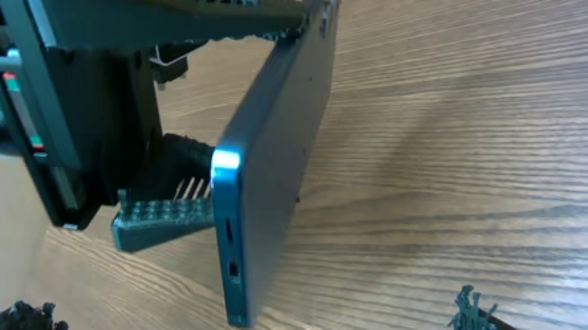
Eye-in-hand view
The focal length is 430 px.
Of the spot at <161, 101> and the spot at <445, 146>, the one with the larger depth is the spot at <161, 101>.
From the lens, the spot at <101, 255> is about 61.2 centimeters away.
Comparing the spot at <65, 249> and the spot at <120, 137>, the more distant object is the spot at <65, 249>.
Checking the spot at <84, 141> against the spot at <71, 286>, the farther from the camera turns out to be the spot at <71, 286>.
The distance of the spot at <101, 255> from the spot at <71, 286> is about 9.1 centimeters.
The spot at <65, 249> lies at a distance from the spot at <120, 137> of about 62.8 centimeters.
